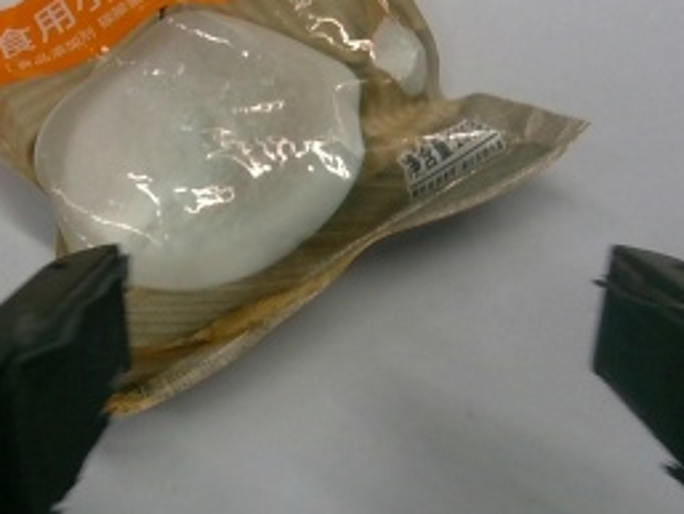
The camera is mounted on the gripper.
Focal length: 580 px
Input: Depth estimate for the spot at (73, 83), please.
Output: Roughly 0.165 metres.
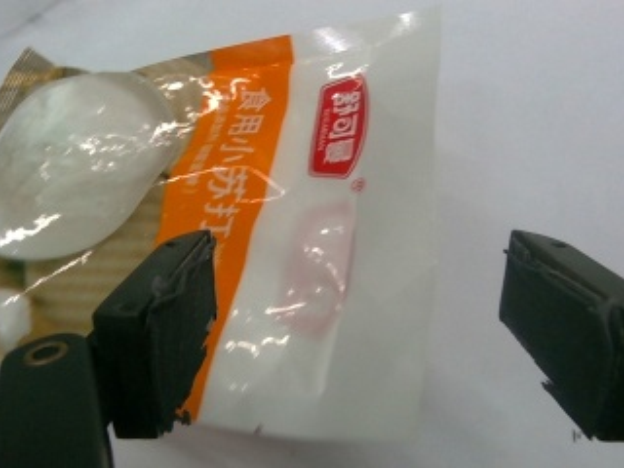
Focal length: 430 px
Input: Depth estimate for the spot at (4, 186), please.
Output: Roughly 0.169 metres.
